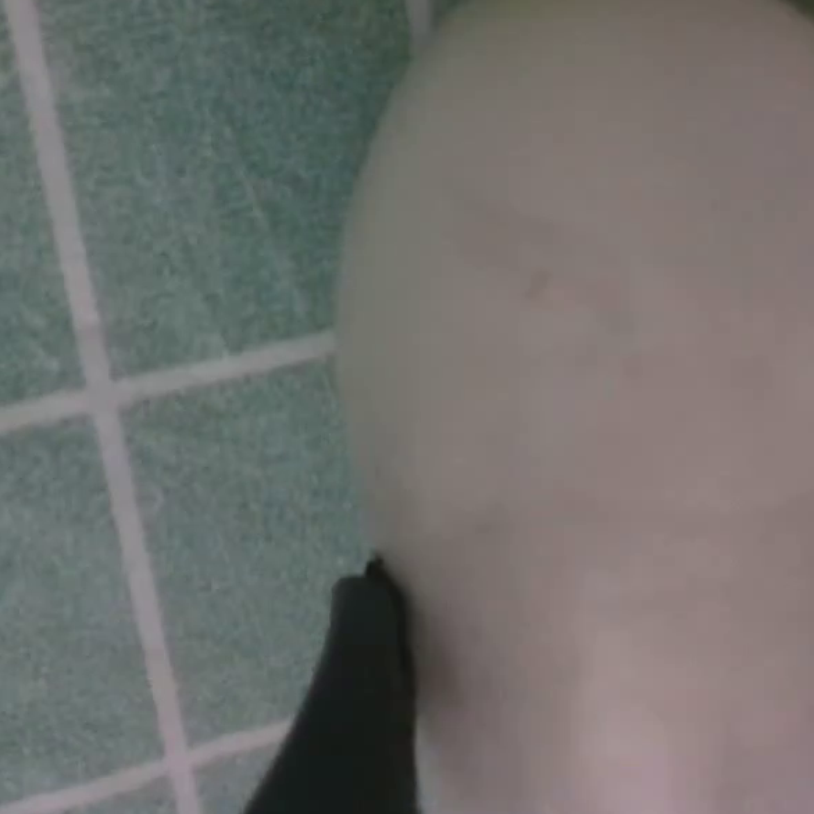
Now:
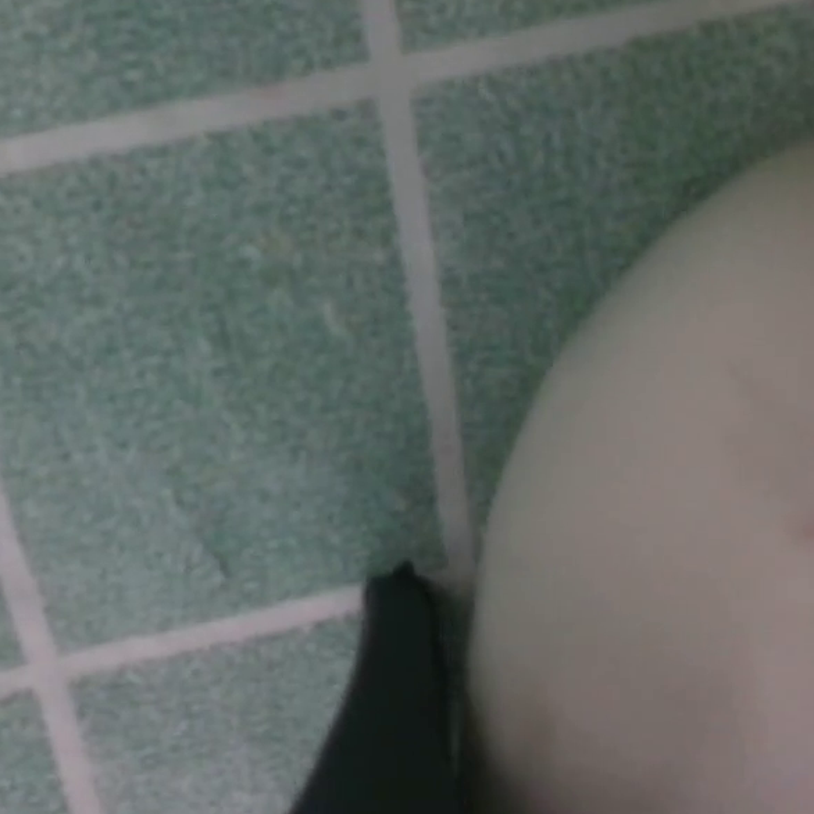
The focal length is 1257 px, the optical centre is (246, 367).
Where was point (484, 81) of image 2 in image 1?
out of view
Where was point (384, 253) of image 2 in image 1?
[4, 77]
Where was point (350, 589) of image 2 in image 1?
[4, 402]
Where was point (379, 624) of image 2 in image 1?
on the gripper
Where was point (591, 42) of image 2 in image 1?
out of view
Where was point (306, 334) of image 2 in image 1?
out of view
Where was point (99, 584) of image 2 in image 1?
out of view
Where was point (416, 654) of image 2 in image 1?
on the gripper
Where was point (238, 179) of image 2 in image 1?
out of view
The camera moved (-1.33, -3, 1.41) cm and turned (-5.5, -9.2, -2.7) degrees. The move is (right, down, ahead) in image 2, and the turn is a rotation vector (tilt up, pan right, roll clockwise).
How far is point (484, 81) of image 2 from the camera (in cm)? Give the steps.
In image 1: out of view, so can't triangulate
Depth ≈ 10.1 cm
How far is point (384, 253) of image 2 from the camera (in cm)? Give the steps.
In image 1: (4, 77)
Lens distortion: small
Corrected for the turn = (4, 77) rotated by (5.5, 9.2, 2.7) degrees = (222, -54)
Disparity in y = -54 − 253 = -307 px
Pixels from centre = -54 − 367 = -421 px
Depth = (focal length × move down − pixels from centre × move ahead) ÷ disparity = (1257 × (-3) − (-421) × 1.41) ÷ (-307) = (-3771 − (-593.61)) ÷ (-307) = -3177.39 ÷ (-307) = 10.3 cm
